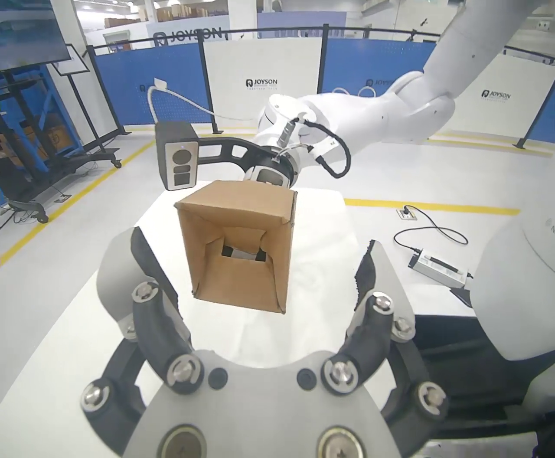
How far off is the point at (106, 175) from whoever took this picture? [meters] Answer: 2.13 metres
So how far away from us is the point at (403, 260) in this picture? [meters] Answer: 1.23 metres
So how far is the point at (448, 209) from the point at (78, 87)? [meters] Answer: 4.21 metres
How far back from the lens is the point at (69, 112)? [meters] Answer: 2.29 metres
